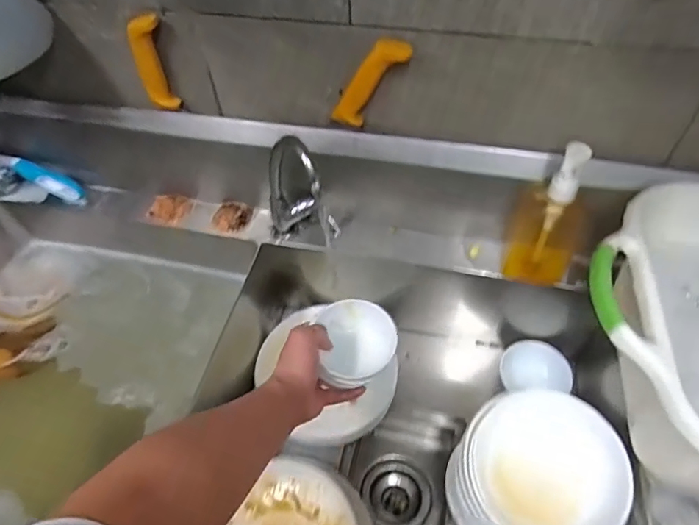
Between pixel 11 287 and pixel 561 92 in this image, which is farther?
pixel 11 287

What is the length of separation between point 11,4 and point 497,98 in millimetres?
610

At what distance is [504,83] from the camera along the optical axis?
57.4 cm

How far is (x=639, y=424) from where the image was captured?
54.0cm

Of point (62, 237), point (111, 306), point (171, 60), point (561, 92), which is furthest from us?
point (62, 237)

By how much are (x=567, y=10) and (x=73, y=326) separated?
0.862 m

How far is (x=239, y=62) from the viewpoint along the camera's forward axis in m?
0.649

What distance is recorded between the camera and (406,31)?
0.559 meters

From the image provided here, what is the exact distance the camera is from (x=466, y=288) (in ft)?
2.899

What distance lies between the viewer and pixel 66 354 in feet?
2.689

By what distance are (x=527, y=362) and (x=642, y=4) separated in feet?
1.734

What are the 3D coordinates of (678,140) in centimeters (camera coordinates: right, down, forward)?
(39.8, -14.8, 58.3)

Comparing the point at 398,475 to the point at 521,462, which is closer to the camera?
the point at 521,462

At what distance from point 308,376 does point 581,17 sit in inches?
18.99

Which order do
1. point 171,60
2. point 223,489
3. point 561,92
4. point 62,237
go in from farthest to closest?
point 62,237 → point 171,60 → point 561,92 → point 223,489

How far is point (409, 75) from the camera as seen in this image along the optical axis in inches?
23.56

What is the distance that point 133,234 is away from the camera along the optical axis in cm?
107.7

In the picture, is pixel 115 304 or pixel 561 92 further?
pixel 115 304

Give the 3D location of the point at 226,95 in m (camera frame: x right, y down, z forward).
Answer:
(-0.175, -0.238, 0.688)

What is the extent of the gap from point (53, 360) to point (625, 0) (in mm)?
940

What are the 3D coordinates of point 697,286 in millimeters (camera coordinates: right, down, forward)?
(413, 28, 573)

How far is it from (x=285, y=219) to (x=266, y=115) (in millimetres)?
156

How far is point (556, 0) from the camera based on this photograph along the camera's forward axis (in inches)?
19.50
